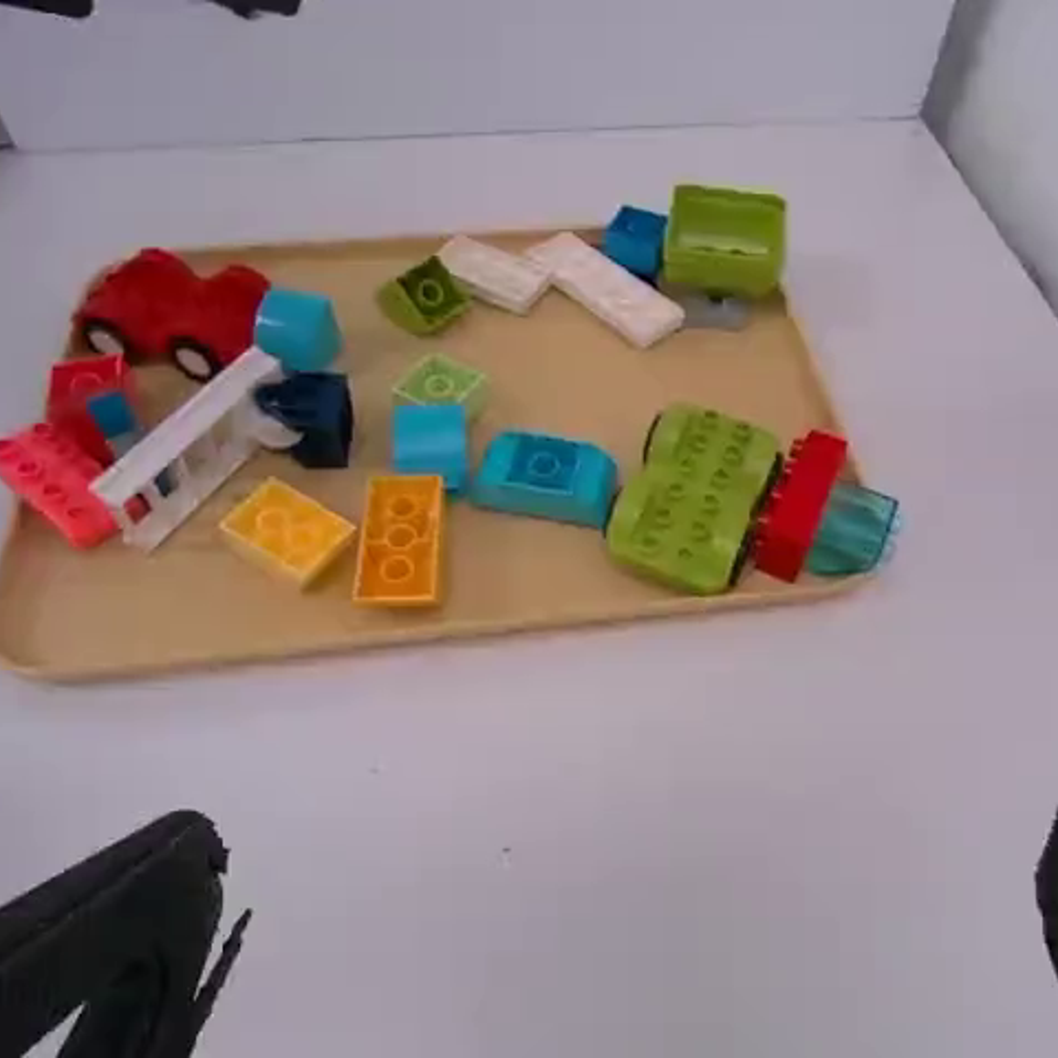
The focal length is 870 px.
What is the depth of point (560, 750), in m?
0.337
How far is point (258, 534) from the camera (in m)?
0.359
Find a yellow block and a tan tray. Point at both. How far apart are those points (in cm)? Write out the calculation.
Yellow block: at (278, 527), depth ~ 36.1 cm
Tan tray: at (106, 611), depth ~ 35.7 cm
Gap in the image plane ~ 7.9 cm
Depth gap = 36.1 - 35.7 = 0.4 cm
Straight-line distance = sqrt(gap in the image plane**2 + depth gap**2) = sqrt(7.9**2 + 0.4**2) = 7.9 cm
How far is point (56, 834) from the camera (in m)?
0.307
